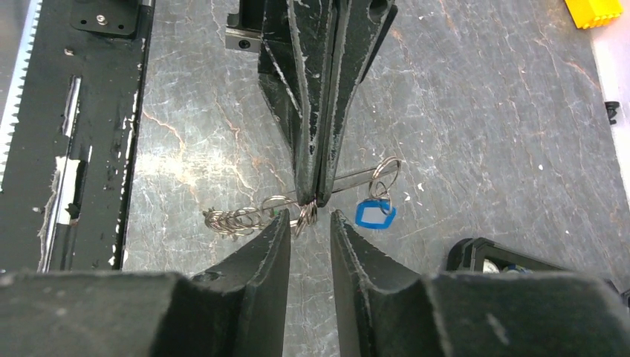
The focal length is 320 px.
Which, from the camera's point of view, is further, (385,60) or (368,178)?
(385,60)

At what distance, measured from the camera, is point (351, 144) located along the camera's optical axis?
1.371 ft

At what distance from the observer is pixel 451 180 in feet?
1.429

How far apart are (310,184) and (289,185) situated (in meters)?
0.257

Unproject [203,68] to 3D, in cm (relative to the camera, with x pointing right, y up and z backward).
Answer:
(-13.8, 14.0, -40.1)

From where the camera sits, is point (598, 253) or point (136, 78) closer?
point (136, 78)

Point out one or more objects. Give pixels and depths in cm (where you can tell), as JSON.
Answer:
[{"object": "blue tag", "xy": [375, 214], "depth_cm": 40.0}, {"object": "keyring", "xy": [273, 198]}, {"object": "worktop", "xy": [484, 111], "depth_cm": 47.3}]

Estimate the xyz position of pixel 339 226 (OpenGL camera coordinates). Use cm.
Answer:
(1.0, -1.8, -12.0)

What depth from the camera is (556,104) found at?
1.661 ft

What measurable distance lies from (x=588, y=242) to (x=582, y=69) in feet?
0.956

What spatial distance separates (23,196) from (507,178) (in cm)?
58.8

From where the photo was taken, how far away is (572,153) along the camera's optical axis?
0.490m

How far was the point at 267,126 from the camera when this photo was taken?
1.314ft

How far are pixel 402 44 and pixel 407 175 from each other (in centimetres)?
19.8

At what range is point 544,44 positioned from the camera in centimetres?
53.1

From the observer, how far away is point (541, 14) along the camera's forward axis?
0.546m

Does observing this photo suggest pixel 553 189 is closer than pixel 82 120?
No

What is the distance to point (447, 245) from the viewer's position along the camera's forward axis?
41.3 centimetres
